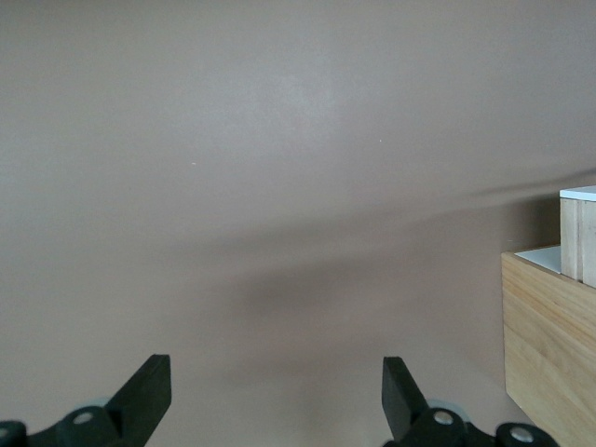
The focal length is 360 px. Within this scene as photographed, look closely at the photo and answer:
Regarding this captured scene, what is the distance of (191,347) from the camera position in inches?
23.19

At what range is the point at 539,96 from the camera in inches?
20.76

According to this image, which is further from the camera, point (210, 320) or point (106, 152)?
point (210, 320)

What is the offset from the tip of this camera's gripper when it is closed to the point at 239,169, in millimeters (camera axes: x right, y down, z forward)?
(-80, -147, 368)

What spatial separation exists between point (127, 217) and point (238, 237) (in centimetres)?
17.0

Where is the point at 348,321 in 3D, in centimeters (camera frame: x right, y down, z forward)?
(7.8, 15.4, 58.9)

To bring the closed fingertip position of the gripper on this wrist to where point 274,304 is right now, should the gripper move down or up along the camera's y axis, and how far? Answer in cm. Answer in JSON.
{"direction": "down", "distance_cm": 6.0}

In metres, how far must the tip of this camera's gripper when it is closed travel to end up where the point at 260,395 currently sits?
0.51

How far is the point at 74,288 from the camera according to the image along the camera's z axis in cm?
56.1

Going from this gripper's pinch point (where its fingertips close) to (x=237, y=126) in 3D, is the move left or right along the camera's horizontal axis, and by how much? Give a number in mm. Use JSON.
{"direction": "left", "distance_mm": 80}

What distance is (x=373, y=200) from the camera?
55.0 cm

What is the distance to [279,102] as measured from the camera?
51.4cm

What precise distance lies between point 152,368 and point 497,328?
616 mm

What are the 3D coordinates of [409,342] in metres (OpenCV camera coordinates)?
(0.181, 0.192, 0.602)

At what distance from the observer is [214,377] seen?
0.60 meters

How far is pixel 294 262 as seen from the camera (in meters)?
0.57

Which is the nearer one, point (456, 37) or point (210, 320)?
point (456, 37)

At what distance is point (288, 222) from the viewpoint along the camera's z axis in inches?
21.76

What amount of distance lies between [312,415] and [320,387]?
0.190 feet

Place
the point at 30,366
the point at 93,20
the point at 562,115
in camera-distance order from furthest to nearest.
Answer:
the point at 30,366 → the point at 562,115 → the point at 93,20

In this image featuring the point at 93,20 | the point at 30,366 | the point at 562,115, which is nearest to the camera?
the point at 93,20

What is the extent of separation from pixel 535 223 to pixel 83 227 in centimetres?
70.3

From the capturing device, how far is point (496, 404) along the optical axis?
0.64 metres

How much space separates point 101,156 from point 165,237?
147 millimetres

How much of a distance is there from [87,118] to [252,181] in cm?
25.0

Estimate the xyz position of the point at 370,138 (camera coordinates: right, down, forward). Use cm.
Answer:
(10.2, -13.1, 53.0)

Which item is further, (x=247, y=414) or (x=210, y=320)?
(x=247, y=414)
